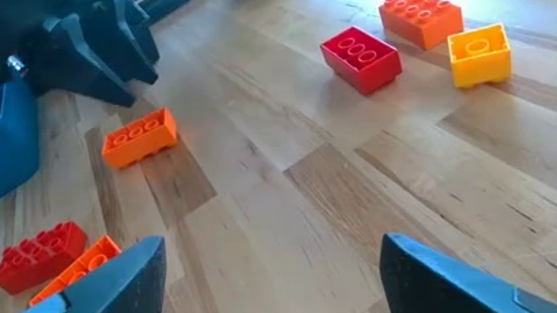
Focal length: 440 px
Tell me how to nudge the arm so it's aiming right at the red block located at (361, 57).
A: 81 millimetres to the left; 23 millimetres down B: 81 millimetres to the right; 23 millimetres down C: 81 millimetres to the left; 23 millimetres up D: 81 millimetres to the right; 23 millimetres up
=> D
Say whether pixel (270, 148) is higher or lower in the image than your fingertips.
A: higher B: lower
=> A
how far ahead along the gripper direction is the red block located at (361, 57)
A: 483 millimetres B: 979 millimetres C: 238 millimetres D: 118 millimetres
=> C
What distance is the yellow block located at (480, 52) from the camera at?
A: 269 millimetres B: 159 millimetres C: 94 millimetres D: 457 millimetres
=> A
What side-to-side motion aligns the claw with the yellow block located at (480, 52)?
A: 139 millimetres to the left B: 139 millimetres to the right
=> B
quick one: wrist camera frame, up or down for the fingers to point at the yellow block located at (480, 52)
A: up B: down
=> A
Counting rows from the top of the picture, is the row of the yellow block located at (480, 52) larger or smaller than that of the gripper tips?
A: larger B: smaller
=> B
